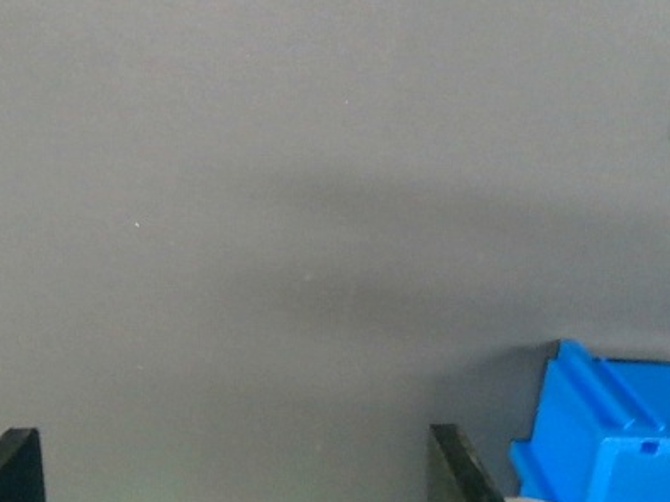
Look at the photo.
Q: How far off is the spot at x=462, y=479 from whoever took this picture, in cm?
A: about 12.8 centimetres
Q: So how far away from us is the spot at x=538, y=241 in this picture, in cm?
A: about 60.5 centimetres
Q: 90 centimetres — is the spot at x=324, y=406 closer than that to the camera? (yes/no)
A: yes
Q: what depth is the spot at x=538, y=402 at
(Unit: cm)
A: about 66.3 centimetres
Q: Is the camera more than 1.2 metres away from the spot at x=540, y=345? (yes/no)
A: no
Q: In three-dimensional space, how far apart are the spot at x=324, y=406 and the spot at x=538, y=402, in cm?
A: about 20.8 centimetres
